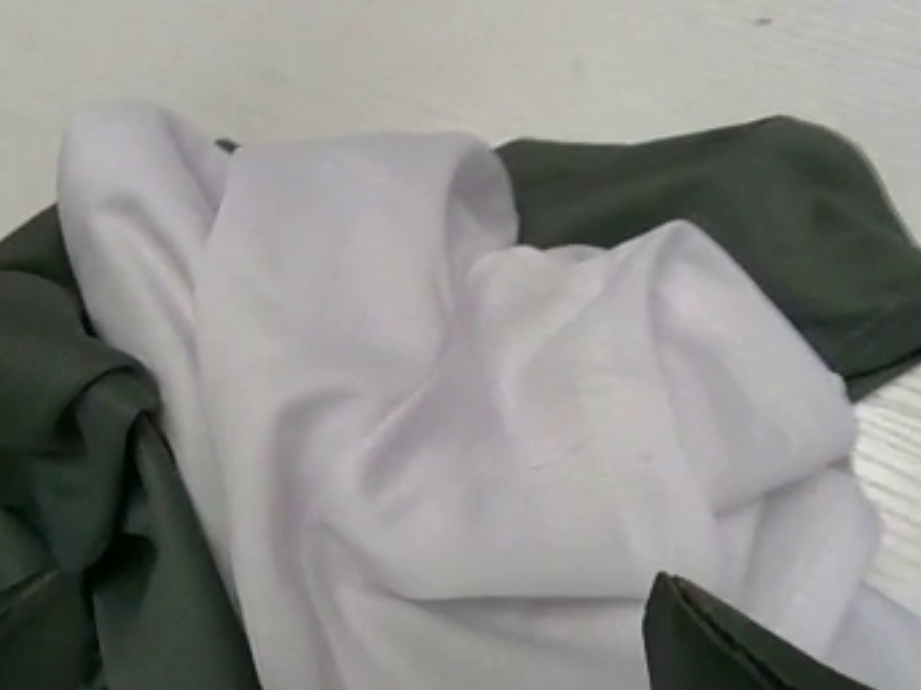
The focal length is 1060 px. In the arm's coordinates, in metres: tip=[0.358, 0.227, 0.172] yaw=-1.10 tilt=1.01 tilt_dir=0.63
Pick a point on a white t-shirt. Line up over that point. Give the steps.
White t-shirt: at (487, 524)
Spot straight below the gripper: (440, 601)
Offset right in the picture ≈ 0.008 m
Offset up in the picture ≈ 0.014 m
Picture right, in the arm's axes = (cos(yaw), sin(yaw)) = (cos(-1.10), sin(-1.10)) = (0.454, -0.891)
Picture up, in the arm's axes = (-sin(yaw), cos(yaw)) = (0.891, 0.454)
Move = offset right × picture right + offset up × picture up = 0.008 × (0.454, -0.891) + 0.014 × (0.891, 0.454) = (0.016, -0.001) m
Target = tip + move = (0.358, 0.227) + (0.016, -0.001) = (0.374, 0.226) m
Length of the move = √(0.016² + (-0.001)²) = 0.016 m
Lined up before moving (within 0.02 m)? 0.016 < 0.02, so yes
